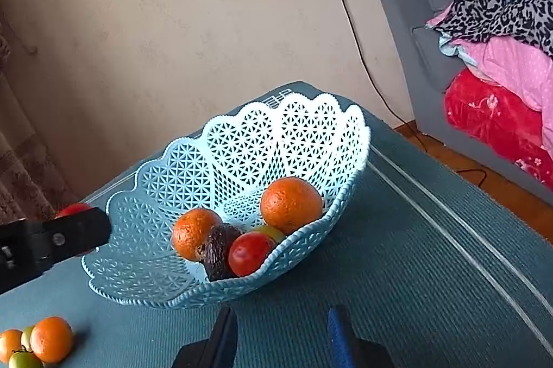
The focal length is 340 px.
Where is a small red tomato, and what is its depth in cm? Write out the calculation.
Location: (253, 246)
Endpoints: (233, 271), (262, 233)
Span in pixels = sqrt((262 - 233)**2 + (271 - 233)**2) = 48 px
Real span ~ 2.5 cm
Distance = focal length * real span / span in pixels = 340 * 2.5 / 48 = 17.7 cm
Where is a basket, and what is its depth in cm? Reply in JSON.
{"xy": [320, 143], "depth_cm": 25.6}
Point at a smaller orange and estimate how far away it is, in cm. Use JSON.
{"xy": [9, 338], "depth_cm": 22.6}
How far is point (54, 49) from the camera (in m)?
1.029
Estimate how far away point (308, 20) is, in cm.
128.6
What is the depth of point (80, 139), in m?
1.270
